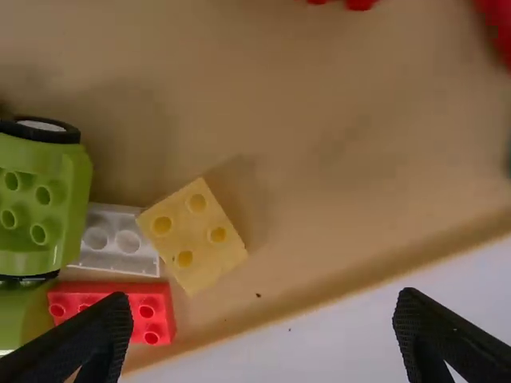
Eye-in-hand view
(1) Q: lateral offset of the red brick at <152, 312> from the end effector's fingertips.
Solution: 59 mm to the left, roughly.
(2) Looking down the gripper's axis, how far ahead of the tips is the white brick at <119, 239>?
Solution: The white brick at <119, 239> is 56 mm ahead.
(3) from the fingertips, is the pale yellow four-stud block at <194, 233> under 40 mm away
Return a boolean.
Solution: false
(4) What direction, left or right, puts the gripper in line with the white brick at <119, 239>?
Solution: Left.
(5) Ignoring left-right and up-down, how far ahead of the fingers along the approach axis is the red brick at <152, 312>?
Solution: 50 mm from the fingertips.
